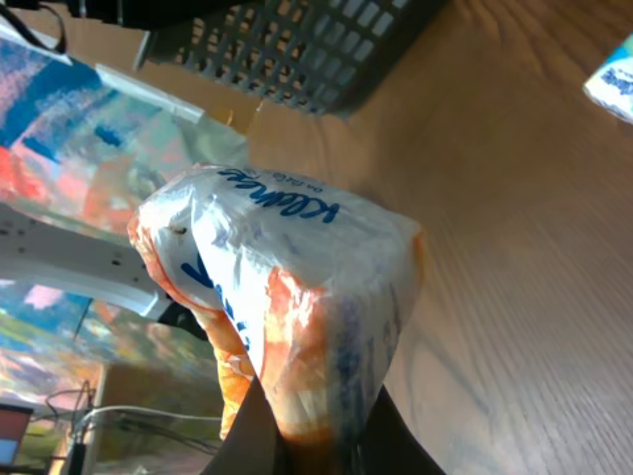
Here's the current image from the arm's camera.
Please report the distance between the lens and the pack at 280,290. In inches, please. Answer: Its depth is about 2.6 in.
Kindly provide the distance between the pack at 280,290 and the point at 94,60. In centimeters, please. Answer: The distance is about 94.5 cm.
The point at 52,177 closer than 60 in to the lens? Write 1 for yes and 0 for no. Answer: 1
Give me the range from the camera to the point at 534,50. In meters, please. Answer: Maybe 0.368 m.
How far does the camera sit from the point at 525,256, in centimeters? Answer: That's 32.0 cm.
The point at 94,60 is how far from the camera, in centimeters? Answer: Approximately 82.5 cm.
